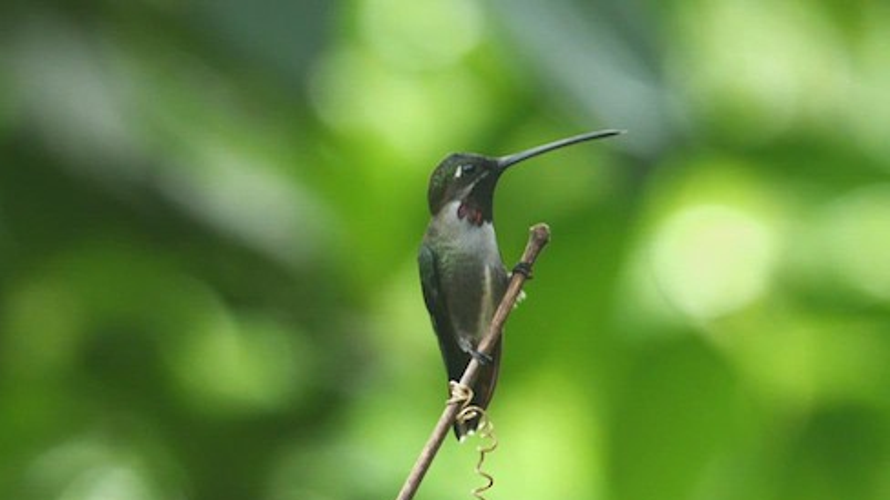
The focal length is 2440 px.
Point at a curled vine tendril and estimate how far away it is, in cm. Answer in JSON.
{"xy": [478, 491], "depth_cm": 61.1}
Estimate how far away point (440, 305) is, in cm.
61.5
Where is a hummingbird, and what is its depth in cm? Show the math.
Position in the image: (471, 261)
Edge pixels: (456, 437), (486, 156)
Span in pixels = √((486 − 456)² + (437 − 156)²) = 283 px
Real span ≈ 7.2 cm
Distance from the camera = focal length × real span / span in pixels = 2440 × 7.2 / 283 = 62.1 cm
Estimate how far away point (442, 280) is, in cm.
61.7
